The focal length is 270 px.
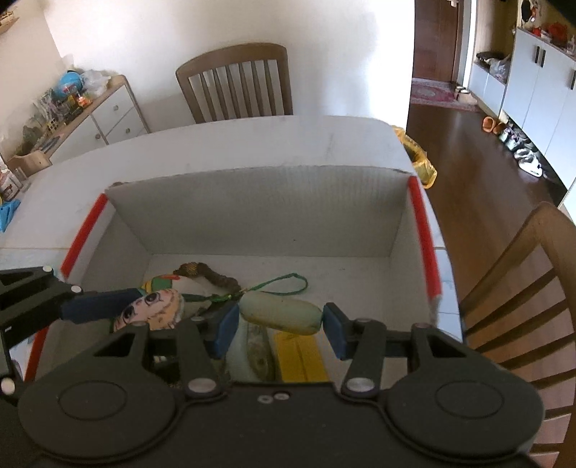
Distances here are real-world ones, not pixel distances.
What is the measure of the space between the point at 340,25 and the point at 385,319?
1056 millimetres

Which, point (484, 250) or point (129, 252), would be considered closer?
point (129, 252)

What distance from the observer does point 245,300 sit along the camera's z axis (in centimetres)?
14.3

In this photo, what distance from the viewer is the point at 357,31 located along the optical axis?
2.488ft

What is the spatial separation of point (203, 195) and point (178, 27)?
106.7 cm

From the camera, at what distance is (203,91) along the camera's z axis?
94.8 cm

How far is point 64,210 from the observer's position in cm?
41.2

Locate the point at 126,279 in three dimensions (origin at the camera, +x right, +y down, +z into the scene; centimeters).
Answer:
(-16.6, 3.5, 25.1)

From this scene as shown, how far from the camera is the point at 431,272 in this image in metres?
0.13

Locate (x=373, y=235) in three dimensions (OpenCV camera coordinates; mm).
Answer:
(80, -10, 228)

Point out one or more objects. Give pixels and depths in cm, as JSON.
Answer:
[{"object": "pale green soft toy", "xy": [281, 317], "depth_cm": 13.7}]

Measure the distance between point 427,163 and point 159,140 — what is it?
99.1cm

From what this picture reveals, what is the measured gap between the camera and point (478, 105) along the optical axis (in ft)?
5.74

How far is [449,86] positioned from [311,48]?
2130 mm

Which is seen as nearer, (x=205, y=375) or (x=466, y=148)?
(x=205, y=375)

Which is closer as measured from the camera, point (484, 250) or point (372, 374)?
point (372, 374)

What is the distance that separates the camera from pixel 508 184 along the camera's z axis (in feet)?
4.04

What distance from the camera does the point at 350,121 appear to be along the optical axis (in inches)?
16.05
